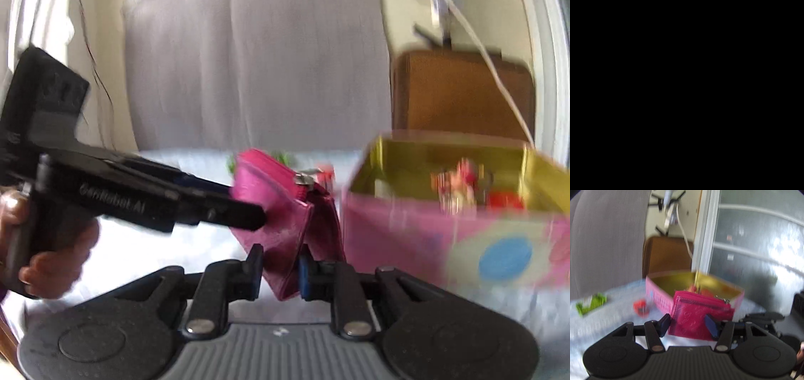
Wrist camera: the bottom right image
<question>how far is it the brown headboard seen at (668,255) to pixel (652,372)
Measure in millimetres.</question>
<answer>I'd say 581 mm.</answer>
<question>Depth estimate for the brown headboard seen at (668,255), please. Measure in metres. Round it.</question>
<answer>Its depth is about 0.57 m.</answer>
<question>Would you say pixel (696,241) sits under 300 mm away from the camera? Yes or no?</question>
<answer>no</answer>
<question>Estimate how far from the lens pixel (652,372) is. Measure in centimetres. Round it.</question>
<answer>4 cm, roughly.</answer>
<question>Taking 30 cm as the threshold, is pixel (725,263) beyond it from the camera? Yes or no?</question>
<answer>yes</answer>
